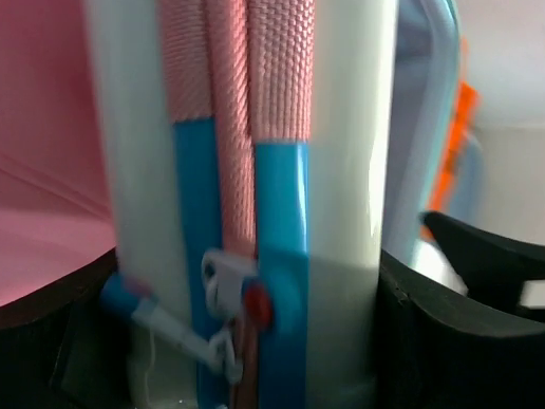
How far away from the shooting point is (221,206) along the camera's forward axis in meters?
0.08

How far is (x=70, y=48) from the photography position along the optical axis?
0.660ft

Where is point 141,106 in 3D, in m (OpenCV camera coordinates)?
(-0.026, -0.019, 0.081)

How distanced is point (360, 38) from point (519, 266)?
29.3 cm

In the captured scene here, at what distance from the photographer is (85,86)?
0.21 metres

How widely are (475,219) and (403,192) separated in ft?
2.27

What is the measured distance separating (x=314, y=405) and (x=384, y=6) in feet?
0.29

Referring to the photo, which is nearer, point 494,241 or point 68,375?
point 68,375

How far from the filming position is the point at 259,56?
0.250 ft

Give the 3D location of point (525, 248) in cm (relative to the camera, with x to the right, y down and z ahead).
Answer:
(18.9, 3.3, 30.6)

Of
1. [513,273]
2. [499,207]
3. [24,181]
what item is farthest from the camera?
[499,207]

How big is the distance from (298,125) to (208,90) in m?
0.02

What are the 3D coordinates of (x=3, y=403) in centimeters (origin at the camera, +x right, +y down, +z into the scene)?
(-4.2, 3.1, 6.5)

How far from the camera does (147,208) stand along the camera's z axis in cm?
8.6

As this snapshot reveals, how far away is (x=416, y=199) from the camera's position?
0.33 m

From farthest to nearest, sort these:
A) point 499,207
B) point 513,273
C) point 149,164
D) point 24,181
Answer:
1. point 499,207
2. point 513,273
3. point 24,181
4. point 149,164

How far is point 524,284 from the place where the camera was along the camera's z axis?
0.31 meters

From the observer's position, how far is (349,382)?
0.10 m

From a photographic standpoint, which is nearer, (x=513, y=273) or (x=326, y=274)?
(x=326, y=274)

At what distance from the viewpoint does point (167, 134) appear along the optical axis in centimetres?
8.2

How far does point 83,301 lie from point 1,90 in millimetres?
144

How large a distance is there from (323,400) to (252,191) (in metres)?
0.05

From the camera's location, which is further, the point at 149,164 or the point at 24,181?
the point at 24,181
